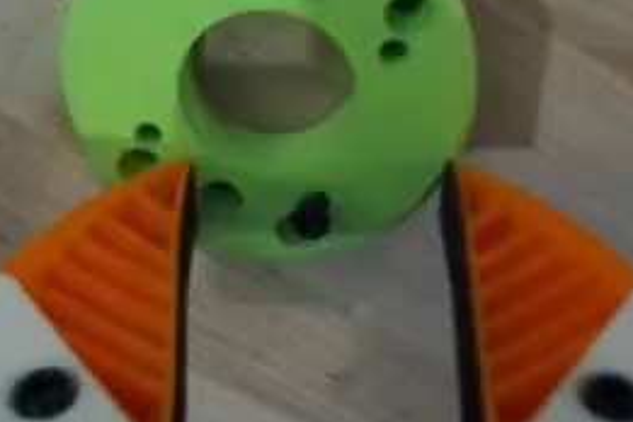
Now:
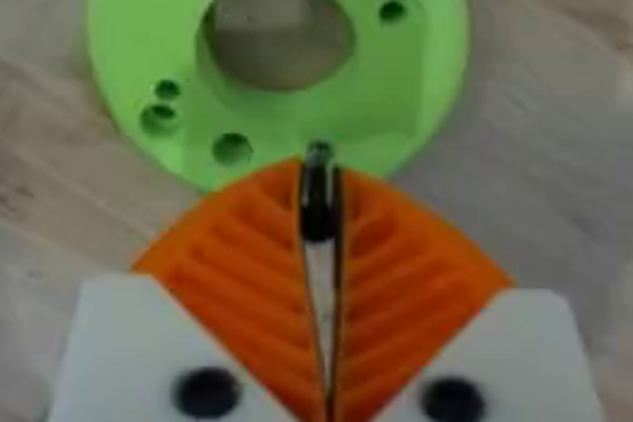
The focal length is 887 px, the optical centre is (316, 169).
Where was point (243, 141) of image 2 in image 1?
[231, 189]
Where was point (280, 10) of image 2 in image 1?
[273, 46]
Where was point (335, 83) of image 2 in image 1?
[333, 126]
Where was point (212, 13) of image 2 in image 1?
[198, 50]
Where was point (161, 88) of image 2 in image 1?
[141, 130]
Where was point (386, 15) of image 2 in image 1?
[387, 54]
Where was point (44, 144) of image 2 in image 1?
[22, 186]
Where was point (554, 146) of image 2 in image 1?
[574, 196]
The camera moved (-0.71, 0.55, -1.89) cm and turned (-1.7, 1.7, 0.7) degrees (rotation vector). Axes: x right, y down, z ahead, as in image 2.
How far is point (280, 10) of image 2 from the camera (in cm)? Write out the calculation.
Same point in image 1: (273, 46)
Lens distortion: small
Corrected for the turn = (273, 46) rotated by (1.7, -1.7, -0.7) degrees = (245, 19)
Parallax in x = 245 − 280 = -35 px
Pixels from centre = 245 − 316 = -71 px
Depth = (focal length × move right − pixels from centre × move ahead) / parallax = (887 × (-0.71) − (-71) × (-1.89)) / (-35) = (-629.77 − 134.19) / (-35) = -763.96 / (-35) = 21.8 cm
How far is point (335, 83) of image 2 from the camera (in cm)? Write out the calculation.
Same point in image 1: (333, 126)
Lens distortion: small
Corrected for the turn = (333, 126) rotated by (1.7, -1.7, -0.7) degrees = (306, 100)
Parallax in x = 306 − 335 = -29 px
Pixels from centre = 306 − 316 = -10 px
Depth = (focal length × move right − pixels from centre × move ahead) / parallax = (887 × (-0.71) − (-10) × (-1.89)) / (-29) = (-629.77 − 18.9) / (-29) = -648.67 / (-29) = 22.4 cm
